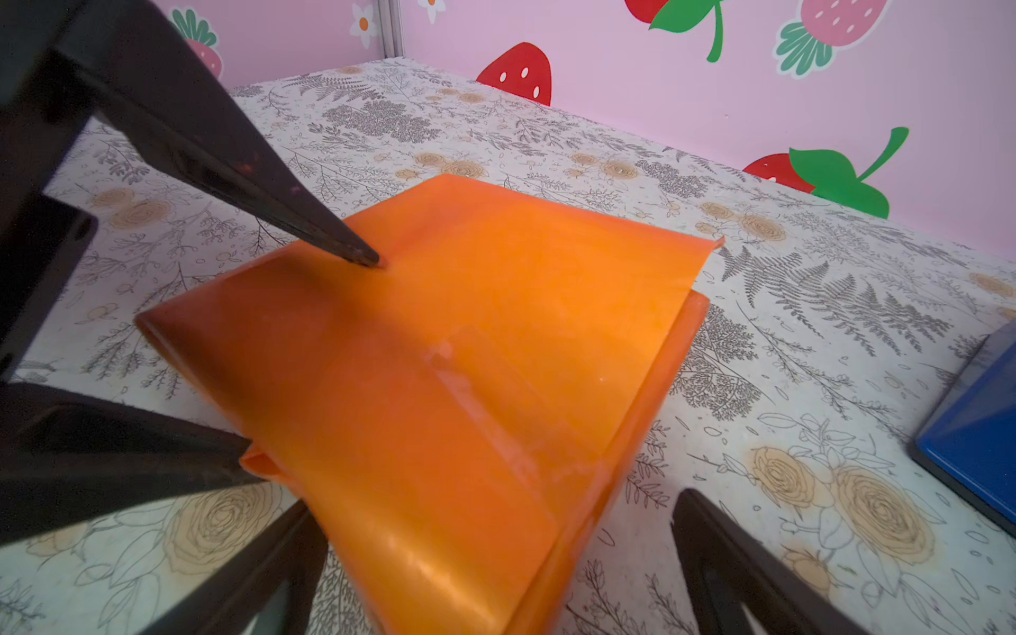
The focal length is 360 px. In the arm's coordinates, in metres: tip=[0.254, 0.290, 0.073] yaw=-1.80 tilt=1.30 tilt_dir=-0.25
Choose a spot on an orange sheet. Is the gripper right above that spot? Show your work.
Orange sheet: at (446, 391)
Going straight down, the gripper lands at: (498, 512)
Offset right in the image ≈ -0.015 m
Offset up in the image ≈ 0.023 m
Image right, in the arm's axes = (cos(yaw), sin(yaw)) = (cos(-1.80), sin(-1.80)) = (-0.227, -0.974)
Image up, in the arm's axes = (-sin(yaw), cos(yaw)) = (0.974, -0.227)
Move = offset right · image right + offset up · image up = -0.015 · (-0.227, -0.974) + 0.023 · (0.974, -0.227) = (0.026, 0.009) m
Target = tip + move = (0.254, 0.290) + (0.026, 0.009) = (0.280, 0.299) m
Distance to move = √(0.026² + 0.009²) = 0.028 m
Lined up (within 0.02 m)? 0.028 ≥ 0.02, so no
